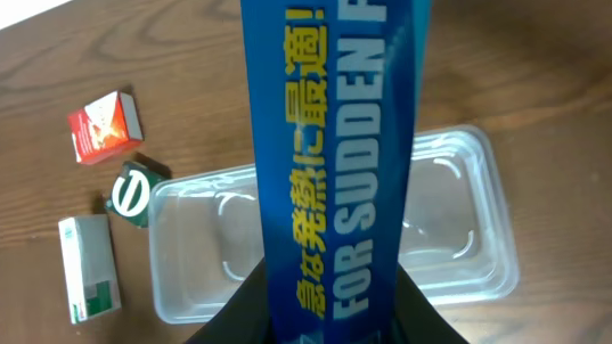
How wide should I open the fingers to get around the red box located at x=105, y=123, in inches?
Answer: Close to 3 in.
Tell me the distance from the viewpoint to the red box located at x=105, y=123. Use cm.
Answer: 47 cm or so.
